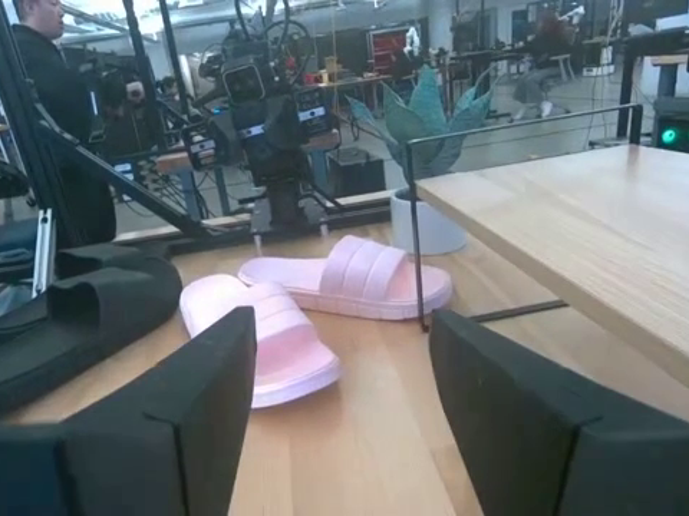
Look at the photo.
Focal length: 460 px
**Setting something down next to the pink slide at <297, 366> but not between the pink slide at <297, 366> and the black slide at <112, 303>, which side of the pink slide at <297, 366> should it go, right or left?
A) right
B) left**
A

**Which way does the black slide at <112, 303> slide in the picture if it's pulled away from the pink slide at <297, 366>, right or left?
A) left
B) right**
A

